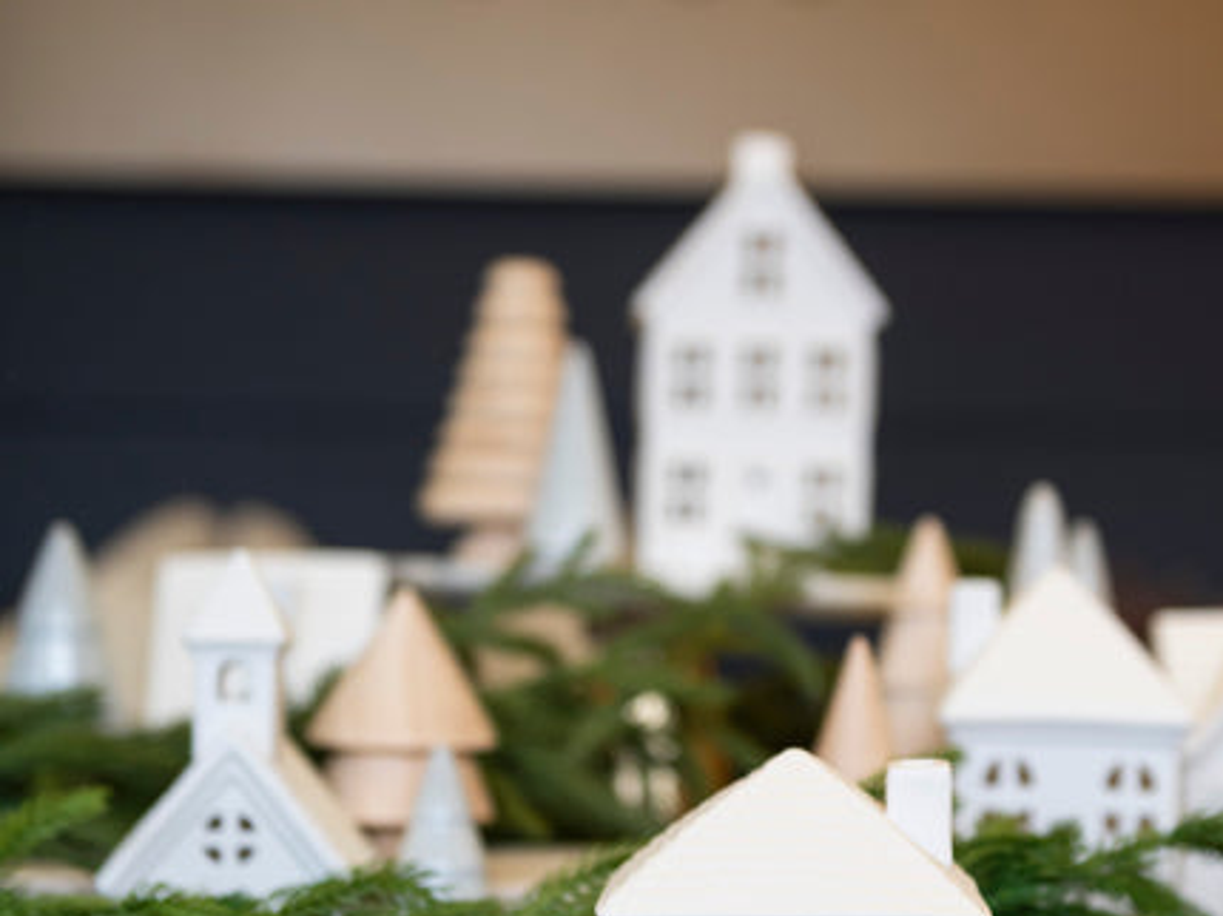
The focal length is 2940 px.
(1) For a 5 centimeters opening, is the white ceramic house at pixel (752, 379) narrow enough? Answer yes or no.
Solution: no
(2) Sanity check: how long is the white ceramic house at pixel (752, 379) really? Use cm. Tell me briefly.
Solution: Around 21.3 centimeters, longest side.
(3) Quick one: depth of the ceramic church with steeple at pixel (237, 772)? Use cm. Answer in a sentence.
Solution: That's 91.0 centimeters.
